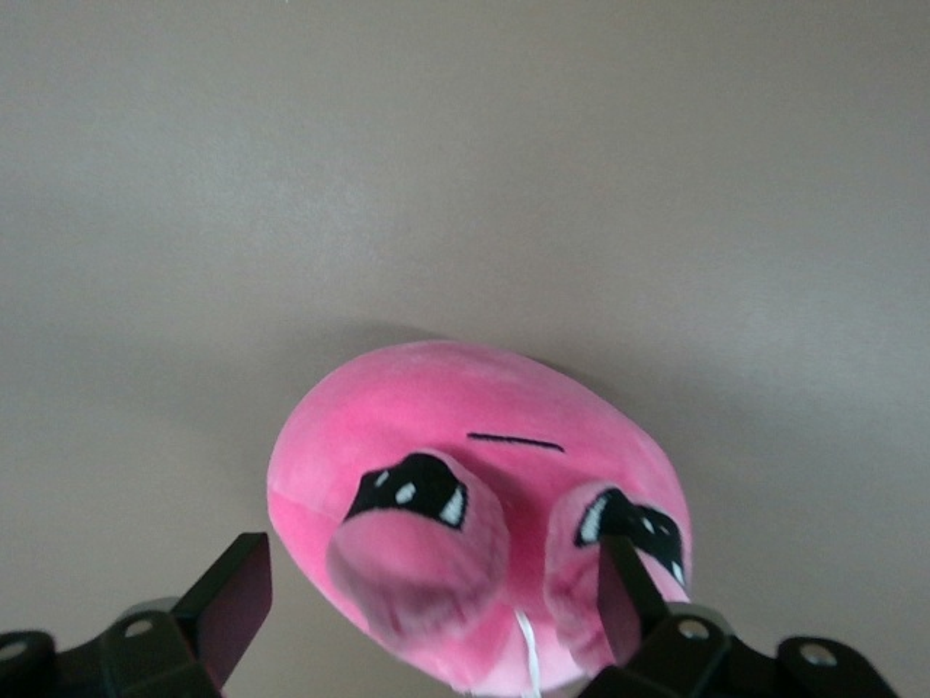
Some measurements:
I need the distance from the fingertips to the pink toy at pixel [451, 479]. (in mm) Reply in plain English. 26 mm, roughly.
